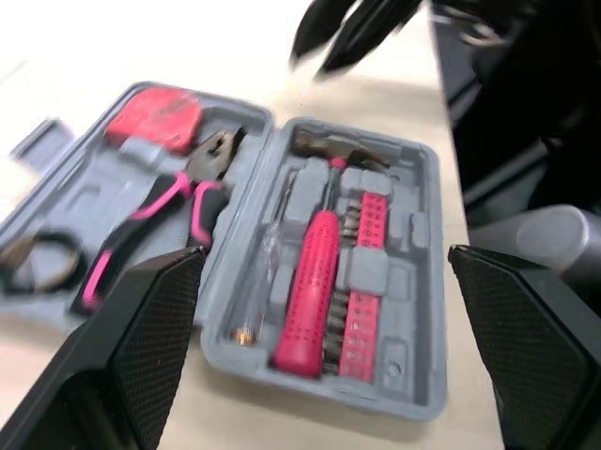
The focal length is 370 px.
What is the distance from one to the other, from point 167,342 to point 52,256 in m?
0.165

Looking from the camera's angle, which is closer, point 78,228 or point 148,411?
point 148,411

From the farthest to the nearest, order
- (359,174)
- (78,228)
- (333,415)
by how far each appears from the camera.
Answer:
1. (359,174)
2. (78,228)
3. (333,415)

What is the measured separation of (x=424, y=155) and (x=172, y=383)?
0.251m

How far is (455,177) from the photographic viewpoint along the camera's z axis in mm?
286

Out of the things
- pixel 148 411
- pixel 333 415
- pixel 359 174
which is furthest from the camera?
pixel 359 174

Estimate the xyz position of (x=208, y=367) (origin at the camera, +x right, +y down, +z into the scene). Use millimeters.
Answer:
(-46, 71, 181)

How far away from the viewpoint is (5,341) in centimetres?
18.0

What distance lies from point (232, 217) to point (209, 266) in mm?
35

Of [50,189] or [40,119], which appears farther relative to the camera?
[40,119]

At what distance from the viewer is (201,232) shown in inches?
8.49

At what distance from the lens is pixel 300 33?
0.257 meters

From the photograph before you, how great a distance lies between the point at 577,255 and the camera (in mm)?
324

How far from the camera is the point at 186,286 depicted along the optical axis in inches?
3.46

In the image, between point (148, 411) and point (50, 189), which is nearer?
point (148, 411)

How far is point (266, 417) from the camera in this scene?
0.559 ft

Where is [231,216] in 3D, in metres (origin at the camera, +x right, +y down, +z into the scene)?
(-0.042, -0.006, 0.223)

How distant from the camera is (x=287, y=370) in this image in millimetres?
172

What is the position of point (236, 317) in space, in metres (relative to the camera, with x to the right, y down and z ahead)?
(-0.033, 0.046, 0.185)

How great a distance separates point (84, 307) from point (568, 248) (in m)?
0.384

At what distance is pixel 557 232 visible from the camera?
347mm

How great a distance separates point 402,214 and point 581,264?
208 millimetres

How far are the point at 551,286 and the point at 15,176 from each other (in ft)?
0.995
